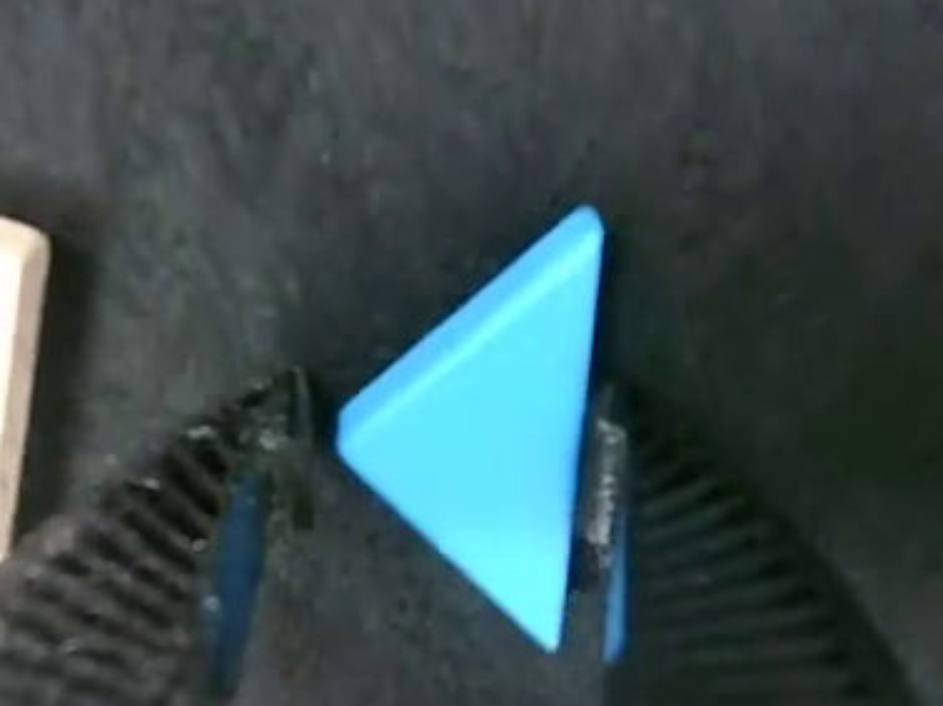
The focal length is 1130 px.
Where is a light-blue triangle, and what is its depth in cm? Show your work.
Pixel: (462, 435)
Edge pixels: (348, 405), (581, 430)
Size in the image = sqrt((581 - 348)**2 + (430 - 405)**2) = 234 px
Physical size ~ 2.4 cm
Distance = focal length * physical size / size in the image = 1130 * 2.4 / 234 = 11.6 cm
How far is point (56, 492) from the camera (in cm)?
12.6
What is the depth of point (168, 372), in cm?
12.0
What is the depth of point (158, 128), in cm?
11.1
